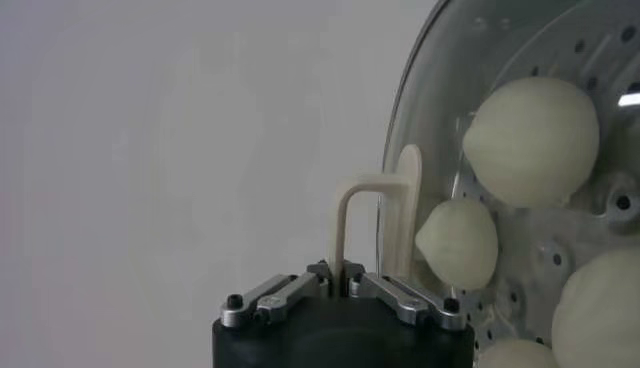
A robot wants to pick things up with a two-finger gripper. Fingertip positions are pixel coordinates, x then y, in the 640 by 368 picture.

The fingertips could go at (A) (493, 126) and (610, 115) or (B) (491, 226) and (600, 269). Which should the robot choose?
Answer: A

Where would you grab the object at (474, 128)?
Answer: [[537, 65], [539, 220]]

